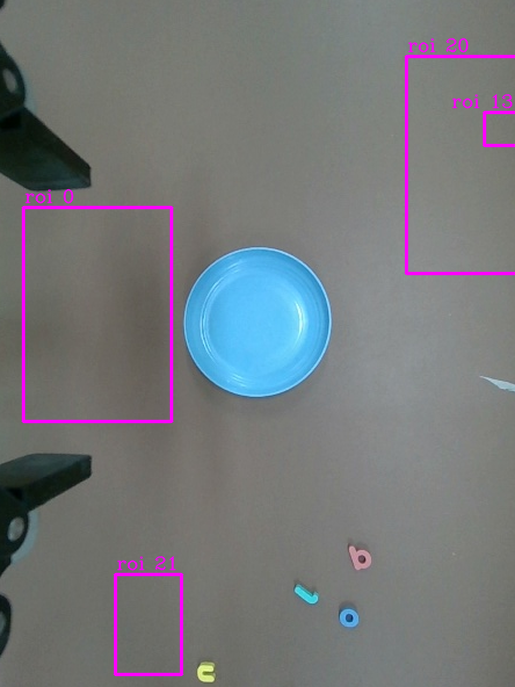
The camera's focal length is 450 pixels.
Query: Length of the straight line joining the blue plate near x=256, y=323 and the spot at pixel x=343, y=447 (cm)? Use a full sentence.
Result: The vector from the blue plate near x=256, y=323 to the spot at pixel x=343, y=447 has a length of 20.3 cm.
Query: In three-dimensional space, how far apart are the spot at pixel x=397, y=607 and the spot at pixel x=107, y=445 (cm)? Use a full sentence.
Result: The spot at pixel x=397, y=607 and the spot at pixel x=107, y=445 are 45.5 cm apart.
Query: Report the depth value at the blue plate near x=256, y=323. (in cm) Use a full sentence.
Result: Along the camera's viewing axis, the blue plate near x=256, y=323 is 61.3 cm out.
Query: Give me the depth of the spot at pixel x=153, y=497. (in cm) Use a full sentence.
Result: Relative to the camera, the spot at pixel x=153, y=497 sits at a depth of 63.6 cm.
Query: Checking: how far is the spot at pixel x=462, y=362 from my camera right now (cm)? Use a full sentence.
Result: From where the picture was taken, the spot at pixel x=462, y=362 is about 58.0 cm away.
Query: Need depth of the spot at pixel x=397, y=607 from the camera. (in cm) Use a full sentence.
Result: The spot at pixel x=397, y=607 is at a depth of 58.5 cm.
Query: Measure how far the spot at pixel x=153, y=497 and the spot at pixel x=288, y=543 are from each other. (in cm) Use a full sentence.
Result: Between the spot at pixel x=153, y=497 and the spot at pixel x=288, y=543, the distance is 20.0 cm.
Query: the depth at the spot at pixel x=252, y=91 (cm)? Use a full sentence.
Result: The camera is separated from the spot at pixel x=252, y=91 by 62.8 cm.
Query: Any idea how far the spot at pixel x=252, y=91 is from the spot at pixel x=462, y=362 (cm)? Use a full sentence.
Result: The direct distance between the spot at pixel x=252, y=91 and the spot at pixel x=462, y=362 works out to 46.6 cm.
